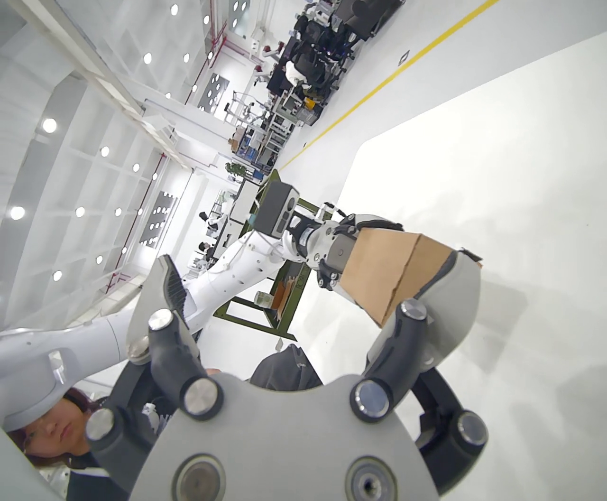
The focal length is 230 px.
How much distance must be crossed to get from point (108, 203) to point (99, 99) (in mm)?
2113

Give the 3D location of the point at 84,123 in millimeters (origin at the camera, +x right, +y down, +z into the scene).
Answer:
(-3572, -2069, 3704)

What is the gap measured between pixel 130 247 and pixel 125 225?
57.8cm

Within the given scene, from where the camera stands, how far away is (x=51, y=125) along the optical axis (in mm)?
3257

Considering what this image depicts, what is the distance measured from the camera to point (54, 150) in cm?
336.3

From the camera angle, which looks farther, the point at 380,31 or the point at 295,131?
the point at 295,131

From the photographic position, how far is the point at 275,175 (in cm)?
102.2

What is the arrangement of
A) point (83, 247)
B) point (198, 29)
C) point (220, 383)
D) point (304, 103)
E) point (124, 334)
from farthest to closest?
1. point (198, 29)
2. point (83, 247)
3. point (304, 103)
4. point (124, 334)
5. point (220, 383)

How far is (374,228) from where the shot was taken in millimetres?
240

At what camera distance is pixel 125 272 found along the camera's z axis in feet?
18.599

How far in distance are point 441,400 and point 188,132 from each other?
6110 millimetres

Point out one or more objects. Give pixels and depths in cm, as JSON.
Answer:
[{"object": "carton", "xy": [384, 271], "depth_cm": 19.8}]

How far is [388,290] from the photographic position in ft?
0.611

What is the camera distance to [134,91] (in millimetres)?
4228

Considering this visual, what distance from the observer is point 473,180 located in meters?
0.302

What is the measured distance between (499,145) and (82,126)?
18.007 feet

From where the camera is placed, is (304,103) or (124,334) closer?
(124,334)

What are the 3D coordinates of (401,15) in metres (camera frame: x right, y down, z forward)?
(1.268, -2.580, 2.317)
